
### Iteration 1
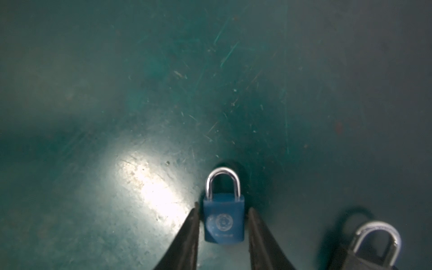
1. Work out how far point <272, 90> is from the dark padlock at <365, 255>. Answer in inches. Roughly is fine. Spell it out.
Four inches
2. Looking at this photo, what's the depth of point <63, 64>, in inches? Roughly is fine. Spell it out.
Four inches

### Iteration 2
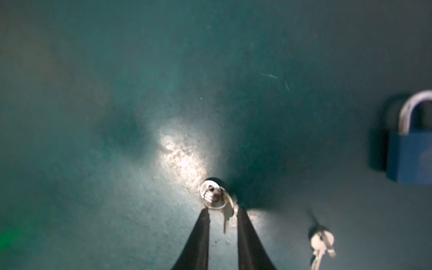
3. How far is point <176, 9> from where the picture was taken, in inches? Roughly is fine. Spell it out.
Three inches
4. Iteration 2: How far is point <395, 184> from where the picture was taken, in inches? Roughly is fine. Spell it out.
Three inches
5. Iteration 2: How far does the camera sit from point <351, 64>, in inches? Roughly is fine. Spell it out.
Three inches
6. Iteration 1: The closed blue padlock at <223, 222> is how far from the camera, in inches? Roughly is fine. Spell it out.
Four inches
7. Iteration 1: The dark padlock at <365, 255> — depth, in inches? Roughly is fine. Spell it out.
Four inches
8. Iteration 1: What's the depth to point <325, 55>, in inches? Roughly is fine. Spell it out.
Four inches
